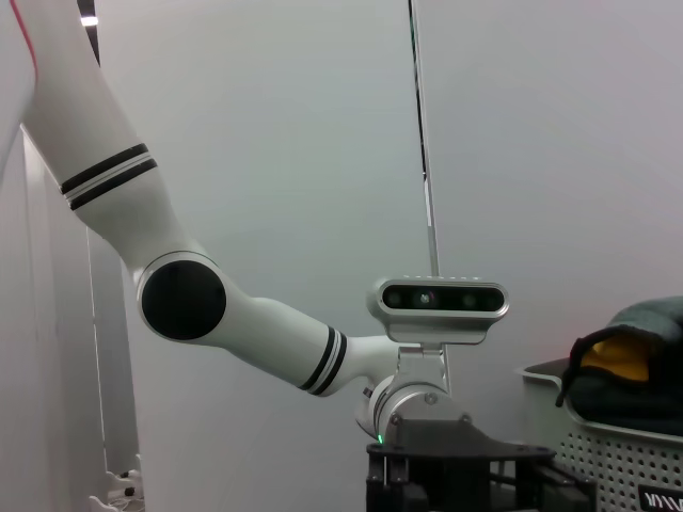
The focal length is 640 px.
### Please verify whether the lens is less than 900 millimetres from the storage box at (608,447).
Yes.

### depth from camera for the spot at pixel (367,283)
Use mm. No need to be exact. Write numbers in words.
Seven hundred fifty millimetres.

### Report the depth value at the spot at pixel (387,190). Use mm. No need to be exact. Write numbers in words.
Seven hundred forty-five millimetres.

